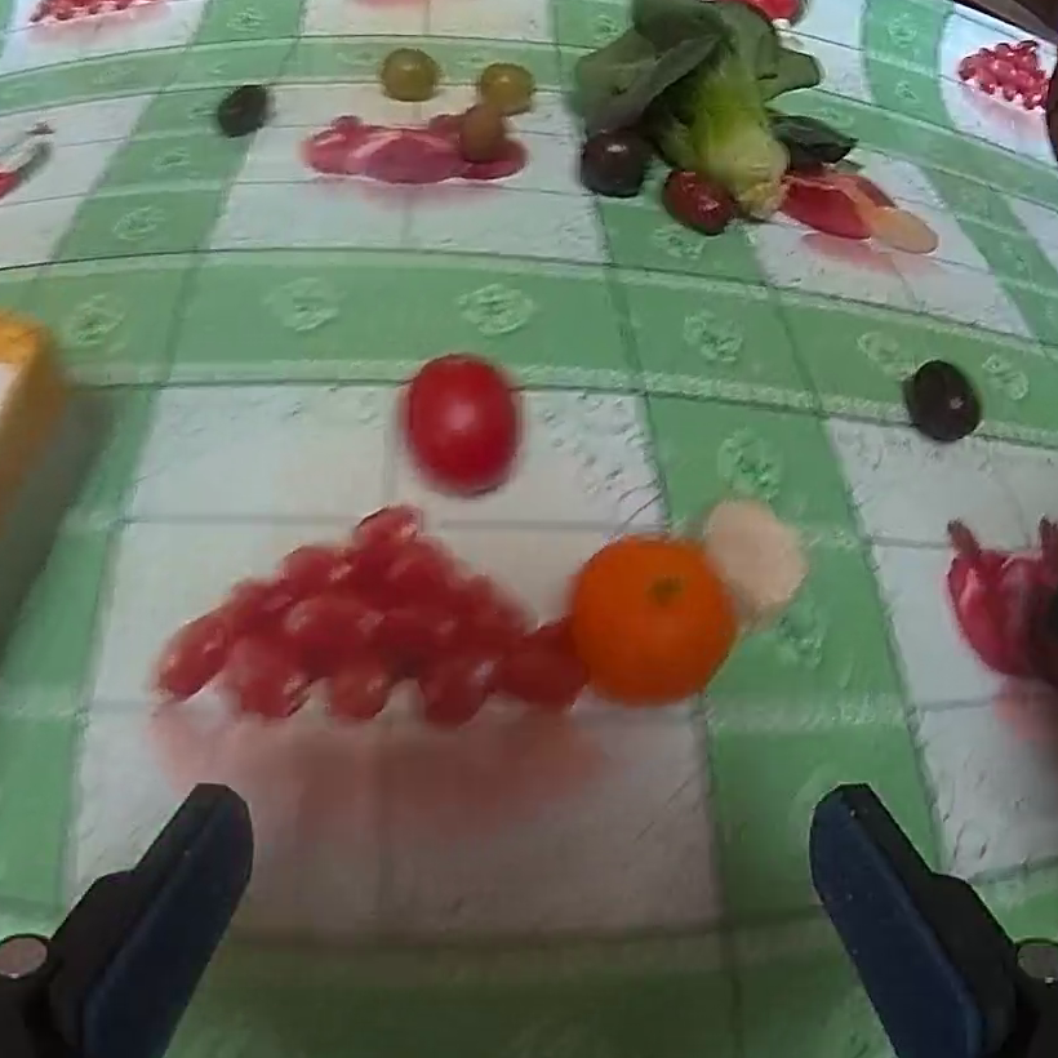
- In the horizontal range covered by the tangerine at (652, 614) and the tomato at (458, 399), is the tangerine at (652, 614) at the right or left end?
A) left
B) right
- B) right
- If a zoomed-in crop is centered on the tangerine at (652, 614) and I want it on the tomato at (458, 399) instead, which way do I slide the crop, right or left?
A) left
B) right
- A) left
